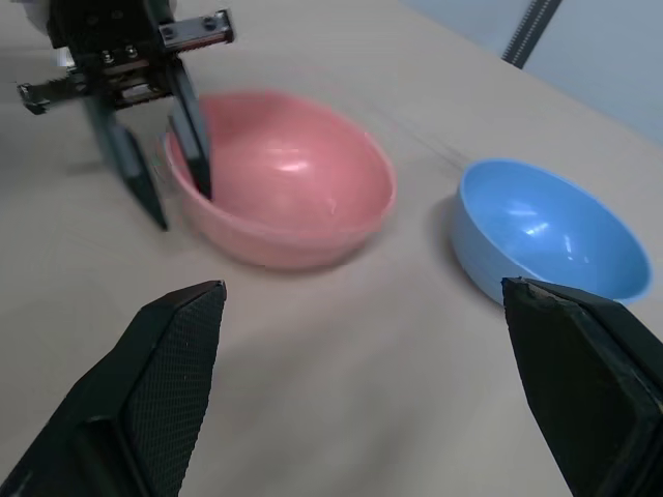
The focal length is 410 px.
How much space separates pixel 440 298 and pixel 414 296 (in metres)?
0.019

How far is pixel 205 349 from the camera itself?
88mm

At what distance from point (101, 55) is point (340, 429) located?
0.210 metres

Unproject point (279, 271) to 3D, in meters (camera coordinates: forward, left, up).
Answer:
(0.248, 0.028, -0.014)

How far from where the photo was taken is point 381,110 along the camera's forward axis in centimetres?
43.9

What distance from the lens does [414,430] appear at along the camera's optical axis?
0.204 meters

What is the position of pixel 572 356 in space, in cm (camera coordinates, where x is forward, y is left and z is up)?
(7.0, -4.2, -1.9)

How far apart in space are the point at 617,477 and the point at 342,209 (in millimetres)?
242

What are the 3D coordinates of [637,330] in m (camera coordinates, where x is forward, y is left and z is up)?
(0.066, -0.051, -0.014)

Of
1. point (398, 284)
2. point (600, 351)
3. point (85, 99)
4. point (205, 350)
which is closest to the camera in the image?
point (600, 351)

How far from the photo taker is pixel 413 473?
0.190 m

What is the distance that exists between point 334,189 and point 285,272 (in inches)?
3.30

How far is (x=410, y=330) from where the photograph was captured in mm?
247

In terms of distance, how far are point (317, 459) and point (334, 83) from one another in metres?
0.387

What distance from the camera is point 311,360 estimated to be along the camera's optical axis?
0.216m

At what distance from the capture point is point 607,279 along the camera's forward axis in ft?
0.954

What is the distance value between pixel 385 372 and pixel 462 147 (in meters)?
0.296

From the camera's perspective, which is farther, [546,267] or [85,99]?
[546,267]

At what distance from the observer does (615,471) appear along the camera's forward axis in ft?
0.203

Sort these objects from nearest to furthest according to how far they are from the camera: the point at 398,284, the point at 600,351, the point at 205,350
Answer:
the point at 600,351
the point at 205,350
the point at 398,284

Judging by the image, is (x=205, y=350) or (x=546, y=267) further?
(x=546, y=267)

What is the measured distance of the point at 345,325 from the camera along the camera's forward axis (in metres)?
0.237

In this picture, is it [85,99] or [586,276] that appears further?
[586,276]
